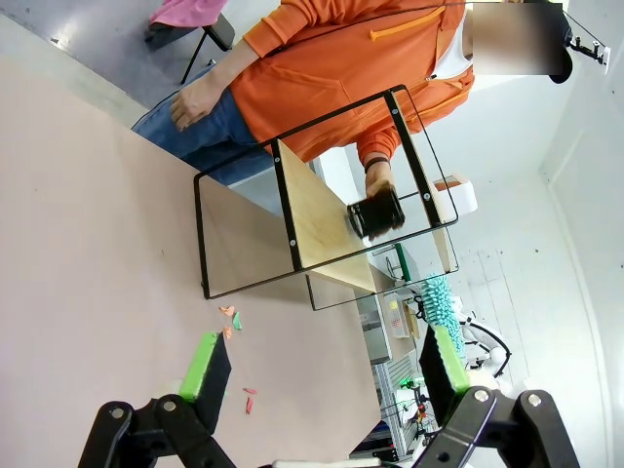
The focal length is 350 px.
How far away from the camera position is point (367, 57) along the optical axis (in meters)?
0.606

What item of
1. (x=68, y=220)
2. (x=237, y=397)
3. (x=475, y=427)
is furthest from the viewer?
(x=237, y=397)

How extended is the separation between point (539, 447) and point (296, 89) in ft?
2.273

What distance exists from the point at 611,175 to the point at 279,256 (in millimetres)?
3376

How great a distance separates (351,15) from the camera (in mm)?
555

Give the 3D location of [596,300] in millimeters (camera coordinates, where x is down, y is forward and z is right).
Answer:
(517, 2882, 2930)

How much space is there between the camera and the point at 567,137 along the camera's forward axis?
3.014m

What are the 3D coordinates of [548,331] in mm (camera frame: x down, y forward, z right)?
(824, 3028, 2362)

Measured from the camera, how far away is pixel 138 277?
1.311ft

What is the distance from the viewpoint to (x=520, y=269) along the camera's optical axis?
3.350m

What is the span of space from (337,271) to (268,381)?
0.232 m

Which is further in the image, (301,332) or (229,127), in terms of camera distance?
(301,332)

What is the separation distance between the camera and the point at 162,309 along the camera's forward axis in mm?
420

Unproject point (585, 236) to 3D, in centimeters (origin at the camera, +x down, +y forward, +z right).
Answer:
(-16.7, 304.3, 288.2)

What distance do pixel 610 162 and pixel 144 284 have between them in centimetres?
369.3

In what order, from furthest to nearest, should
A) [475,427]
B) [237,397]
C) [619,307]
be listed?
[619,307] → [237,397] → [475,427]

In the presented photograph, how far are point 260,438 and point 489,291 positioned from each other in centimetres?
343.9

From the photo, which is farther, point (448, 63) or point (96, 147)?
point (448, 63)

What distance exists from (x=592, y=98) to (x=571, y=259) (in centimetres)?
174.8

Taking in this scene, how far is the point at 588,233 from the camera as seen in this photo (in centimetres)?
298.2

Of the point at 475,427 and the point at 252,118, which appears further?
the point at 252,118

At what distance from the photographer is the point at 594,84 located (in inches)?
90.16

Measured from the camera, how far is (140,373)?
1.148ft
